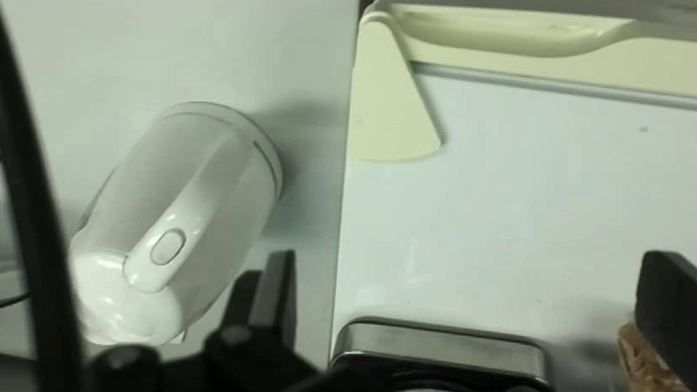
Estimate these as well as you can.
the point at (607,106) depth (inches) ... 18.1
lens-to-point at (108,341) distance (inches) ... 22.2
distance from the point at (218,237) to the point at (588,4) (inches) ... 14.5
